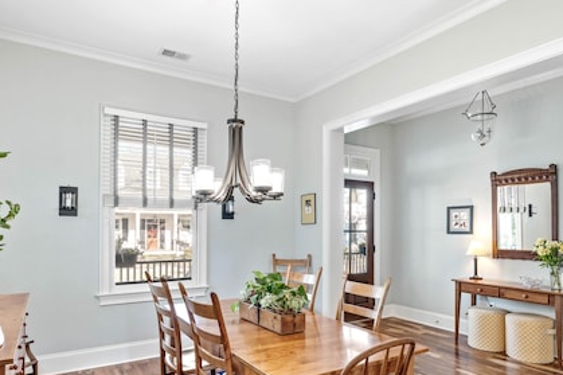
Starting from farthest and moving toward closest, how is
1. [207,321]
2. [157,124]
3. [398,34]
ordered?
[157,124], [398,34], [207,321]

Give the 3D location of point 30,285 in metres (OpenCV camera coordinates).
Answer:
(-2.28, 0.90, 3.71)

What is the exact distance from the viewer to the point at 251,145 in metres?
5.08

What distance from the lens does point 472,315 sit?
4.58m

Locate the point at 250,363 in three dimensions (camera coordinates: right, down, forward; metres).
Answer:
(-0.14, 0.83, 1.85)

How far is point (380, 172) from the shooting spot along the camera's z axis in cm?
638

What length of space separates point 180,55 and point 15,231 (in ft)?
7.44

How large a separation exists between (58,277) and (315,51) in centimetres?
327

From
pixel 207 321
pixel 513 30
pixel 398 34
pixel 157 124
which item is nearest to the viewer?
pixel 207 321

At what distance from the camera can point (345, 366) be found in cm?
172

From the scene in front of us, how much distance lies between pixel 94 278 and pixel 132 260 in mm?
412

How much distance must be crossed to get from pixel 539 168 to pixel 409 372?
11.7ft

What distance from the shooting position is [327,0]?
127 inches

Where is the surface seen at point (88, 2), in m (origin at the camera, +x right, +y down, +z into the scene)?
(-1.47, -1.40, 3.32)

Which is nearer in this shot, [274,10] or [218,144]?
[274,10]

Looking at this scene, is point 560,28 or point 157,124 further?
point 157,124

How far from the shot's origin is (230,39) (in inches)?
153

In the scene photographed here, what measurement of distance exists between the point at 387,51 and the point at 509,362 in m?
3.39

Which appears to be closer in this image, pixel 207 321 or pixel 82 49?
pixel 207 321

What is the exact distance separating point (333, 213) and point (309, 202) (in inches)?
16.0

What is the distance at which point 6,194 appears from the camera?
372 centimetres

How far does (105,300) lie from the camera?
4.04m

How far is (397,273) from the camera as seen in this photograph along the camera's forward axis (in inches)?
248
